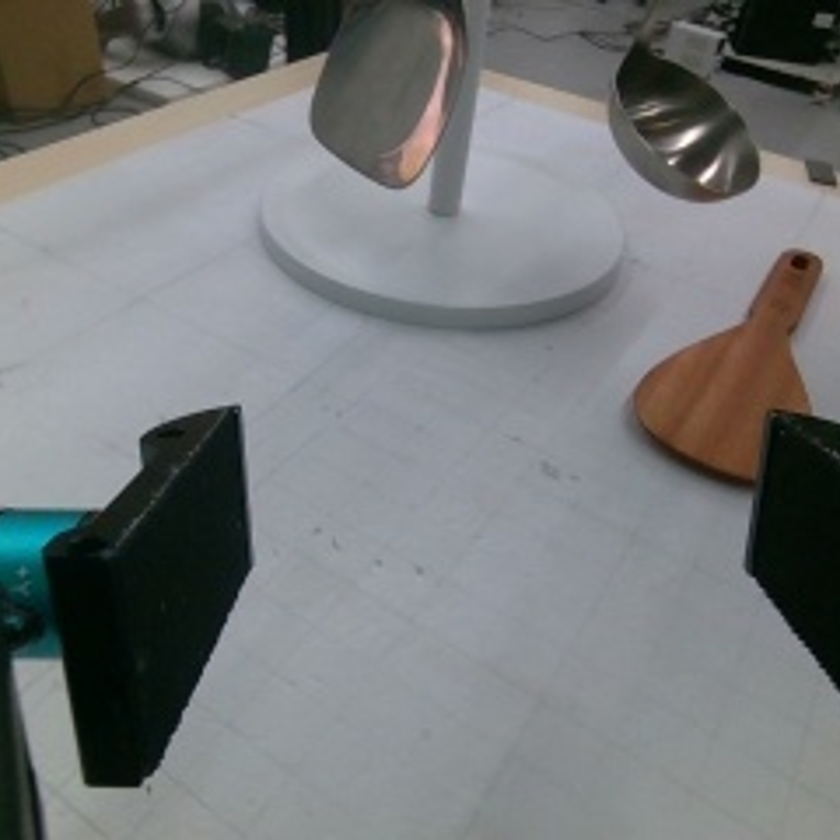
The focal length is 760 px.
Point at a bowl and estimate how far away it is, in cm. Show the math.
Location: (684, 120)
Opposite edges: (617, 71), (741, 195)
Apparent size = sqrt((741 - 617)**2 + (195 - 71)**2) = 175 px
True size ~ 6.9 cm
Distance = focal length * true size / apparent size = 760 * 6.9 / 175 = 30.0 cm
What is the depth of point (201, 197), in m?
0.448
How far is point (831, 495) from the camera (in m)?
0.085
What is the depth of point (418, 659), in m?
0.235
